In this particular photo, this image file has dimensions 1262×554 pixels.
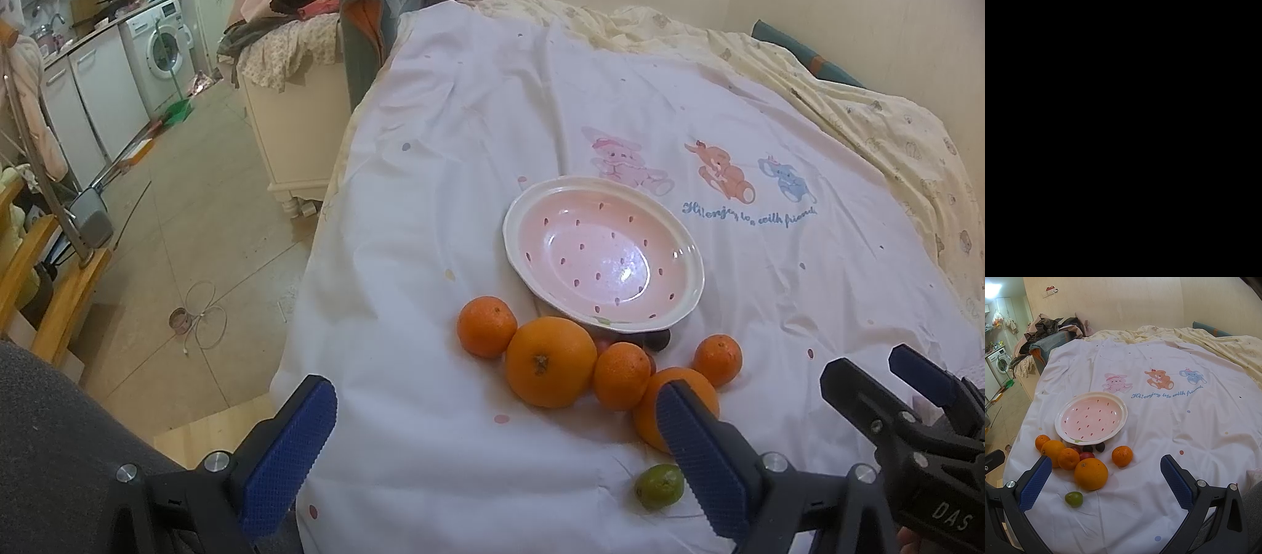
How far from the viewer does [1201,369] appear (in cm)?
53.0

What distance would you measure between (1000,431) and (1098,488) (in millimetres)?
1534

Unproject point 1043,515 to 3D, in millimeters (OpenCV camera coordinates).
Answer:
(-142, 187, 155)

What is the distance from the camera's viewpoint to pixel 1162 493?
0.194m

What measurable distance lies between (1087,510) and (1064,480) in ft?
0.268

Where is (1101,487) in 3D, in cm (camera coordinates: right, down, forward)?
(-3.6, 12.9, 20.9)

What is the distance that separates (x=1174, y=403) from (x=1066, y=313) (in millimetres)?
1721

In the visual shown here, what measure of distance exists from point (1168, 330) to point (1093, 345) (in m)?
0.834

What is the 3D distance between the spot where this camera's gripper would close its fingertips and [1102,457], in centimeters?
16.1

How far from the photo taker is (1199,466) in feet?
0.756

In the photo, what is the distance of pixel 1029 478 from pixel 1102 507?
0.167m

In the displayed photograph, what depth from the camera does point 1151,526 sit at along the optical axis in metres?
0.156

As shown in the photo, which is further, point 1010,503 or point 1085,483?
point 1085,483

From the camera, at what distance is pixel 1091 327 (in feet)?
4.465

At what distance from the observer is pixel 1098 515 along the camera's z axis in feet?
0.560

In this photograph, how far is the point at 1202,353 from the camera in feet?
2.193

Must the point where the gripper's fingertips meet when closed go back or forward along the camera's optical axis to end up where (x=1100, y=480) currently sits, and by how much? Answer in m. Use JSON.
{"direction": "forward", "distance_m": 0.077}

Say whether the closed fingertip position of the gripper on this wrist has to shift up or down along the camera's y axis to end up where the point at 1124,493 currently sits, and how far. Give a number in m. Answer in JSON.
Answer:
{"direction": "down", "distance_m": 0.094}

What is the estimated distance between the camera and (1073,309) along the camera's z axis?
116.9cm

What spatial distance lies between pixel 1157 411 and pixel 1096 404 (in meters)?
0.185

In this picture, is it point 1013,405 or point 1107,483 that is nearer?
point 1107,483

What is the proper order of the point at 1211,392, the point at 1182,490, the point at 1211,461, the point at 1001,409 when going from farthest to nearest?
the point at 1001,409 → the point at 1211,392 → the point at 1211,461 → the point at 1182,490

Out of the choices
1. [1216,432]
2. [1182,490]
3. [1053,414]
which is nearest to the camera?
[1182,490]

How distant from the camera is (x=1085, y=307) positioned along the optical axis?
46.76 inches

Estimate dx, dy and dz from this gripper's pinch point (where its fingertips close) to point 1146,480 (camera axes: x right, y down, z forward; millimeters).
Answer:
(59, 76, 87)

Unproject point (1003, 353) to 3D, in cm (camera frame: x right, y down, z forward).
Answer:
(-247.5, -139.5, 167.4)
